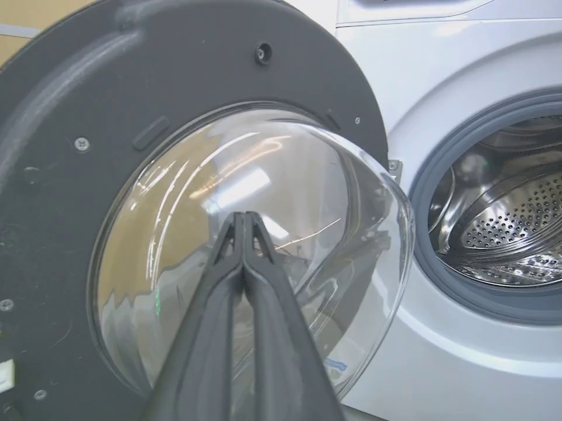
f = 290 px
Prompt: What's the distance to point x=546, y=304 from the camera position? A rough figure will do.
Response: Close to 45 centimeters.

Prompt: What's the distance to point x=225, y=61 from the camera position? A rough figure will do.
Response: Close to 19 centimeters.

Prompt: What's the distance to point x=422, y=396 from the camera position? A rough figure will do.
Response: Close to 55 centimeters.

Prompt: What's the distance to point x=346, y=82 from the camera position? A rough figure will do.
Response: Close to 29 centimeters.

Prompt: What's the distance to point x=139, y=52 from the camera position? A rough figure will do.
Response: Close to 15 centimeters.

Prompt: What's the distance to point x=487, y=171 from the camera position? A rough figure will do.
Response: Close to 73 centimeters.

